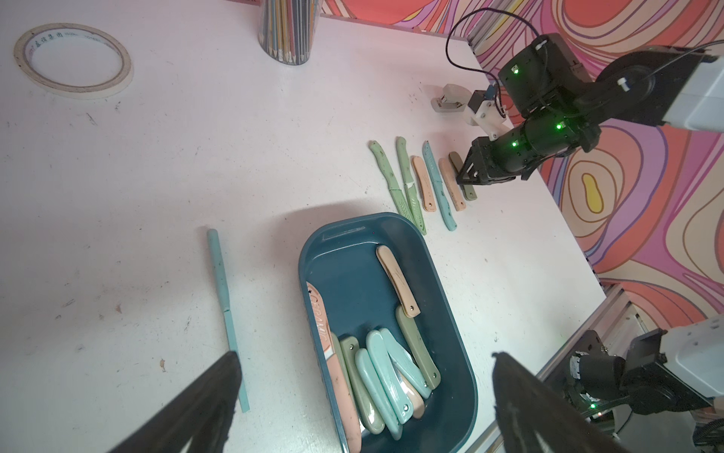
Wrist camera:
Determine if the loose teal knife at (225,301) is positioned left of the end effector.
yes
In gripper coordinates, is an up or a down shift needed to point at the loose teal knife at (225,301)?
down
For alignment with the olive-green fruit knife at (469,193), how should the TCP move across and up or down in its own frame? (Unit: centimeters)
20.1cm right, 8.1cm down
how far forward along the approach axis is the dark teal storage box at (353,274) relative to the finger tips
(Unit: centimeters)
approx. 20.4cm
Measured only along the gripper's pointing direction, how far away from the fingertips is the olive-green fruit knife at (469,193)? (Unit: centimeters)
approx. 38.8cm
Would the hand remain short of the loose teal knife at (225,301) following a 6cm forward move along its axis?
yes
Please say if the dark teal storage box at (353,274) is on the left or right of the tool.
left
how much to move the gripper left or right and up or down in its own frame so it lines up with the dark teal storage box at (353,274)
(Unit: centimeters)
1.3cm left, 11.7cm down
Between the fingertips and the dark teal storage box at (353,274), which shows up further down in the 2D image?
the fingertips
